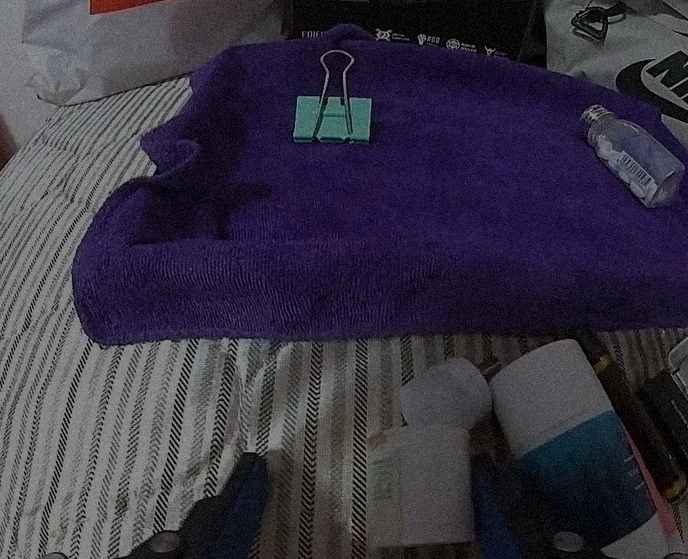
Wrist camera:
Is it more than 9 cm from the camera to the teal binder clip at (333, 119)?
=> yes
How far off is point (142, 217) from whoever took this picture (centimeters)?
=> roughly 13.2 cm
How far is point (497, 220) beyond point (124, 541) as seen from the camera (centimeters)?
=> roughly 8.8 cm
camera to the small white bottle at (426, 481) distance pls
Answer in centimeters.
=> roughly 9.2 cm
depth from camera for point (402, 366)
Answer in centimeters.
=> roughly 13.9 cm
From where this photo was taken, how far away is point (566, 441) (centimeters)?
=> roughly 9.3 cm
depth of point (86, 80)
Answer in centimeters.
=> roughly 27.1 cm
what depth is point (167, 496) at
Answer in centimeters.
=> roughly 10.8 cm
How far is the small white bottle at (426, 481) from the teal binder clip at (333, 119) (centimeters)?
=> roughly 18.6 cm
